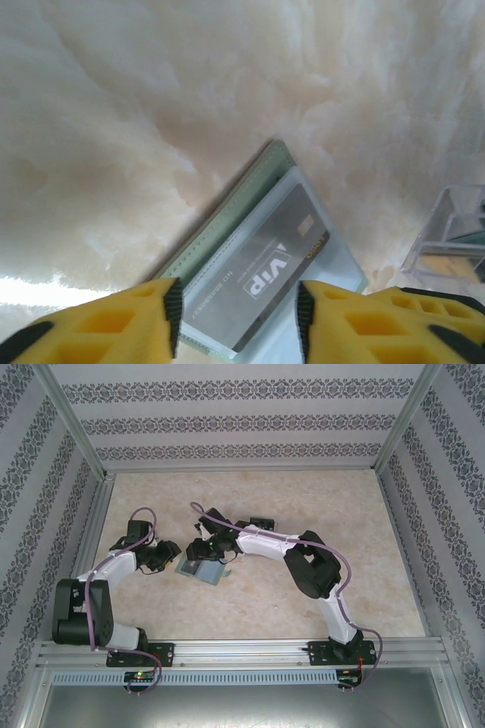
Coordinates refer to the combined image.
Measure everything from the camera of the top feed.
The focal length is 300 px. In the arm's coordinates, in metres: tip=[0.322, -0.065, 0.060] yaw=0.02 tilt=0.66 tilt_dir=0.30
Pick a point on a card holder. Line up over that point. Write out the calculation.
Card holder: at (220, 235)
Spot straight below the gripper: (175, 237)
Offset right in the image ≈ 0.024 m
Offset up in the image ≈ -0.005 m
Image right, in the arm's axes = (cos(yaw), sin(yaw)) = (cos(0.02), sin(0.02)) = (1.000, 0.020)
Image up, in the arm's axes = (-sin(yaw), cos(yaw)) = (-0.020, 1.000)
Move = offset right × image right + offset up × image up = 0.024 × (1.000, 0.020) + (-0.005) × (-0.020, 1.000) = (0.024, -0.005) m
Goal = tip + move = (0.322, -0.065) + (0.024, -0.005) = (0.346, -0.070) m
Distance to move = √(0.024² + (-0.005)²) = 0.025 m
Lined up before the move (within 0.02 m)? 0.025 ≥ 0.02, so no
